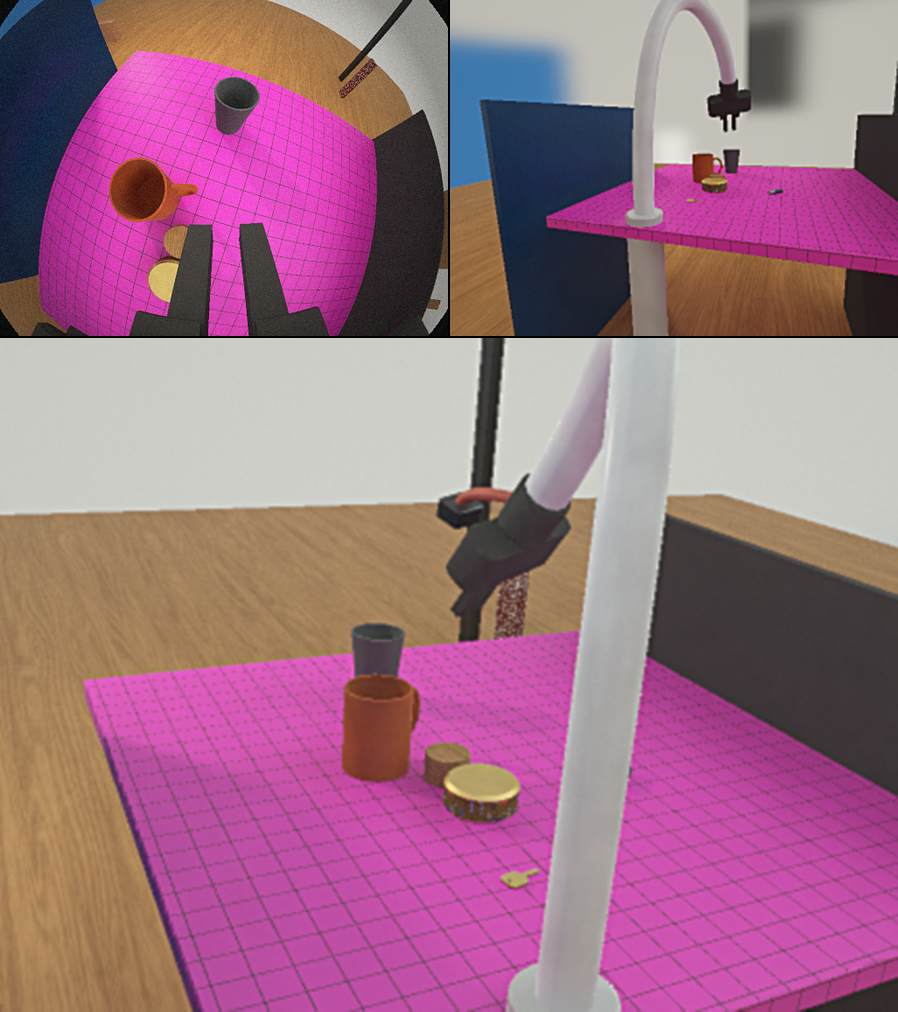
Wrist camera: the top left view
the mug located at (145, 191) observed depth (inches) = 11
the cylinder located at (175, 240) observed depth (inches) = 9
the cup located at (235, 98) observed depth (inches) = 12
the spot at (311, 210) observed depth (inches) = 12
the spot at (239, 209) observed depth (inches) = 12
